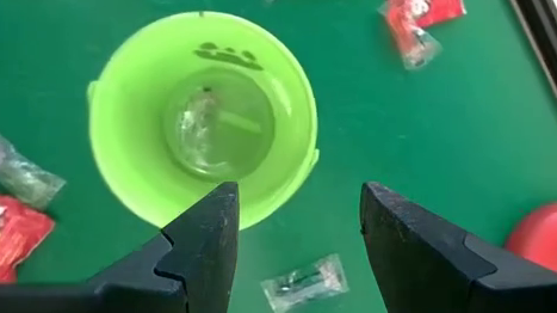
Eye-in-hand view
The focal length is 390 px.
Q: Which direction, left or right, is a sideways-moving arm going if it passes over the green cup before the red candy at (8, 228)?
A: left
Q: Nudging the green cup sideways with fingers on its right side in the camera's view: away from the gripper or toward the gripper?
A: away from the gripper
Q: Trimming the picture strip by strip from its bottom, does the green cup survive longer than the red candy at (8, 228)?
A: yes
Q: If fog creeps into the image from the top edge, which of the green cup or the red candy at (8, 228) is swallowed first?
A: the green cup
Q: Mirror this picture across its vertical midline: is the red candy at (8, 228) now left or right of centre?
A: right
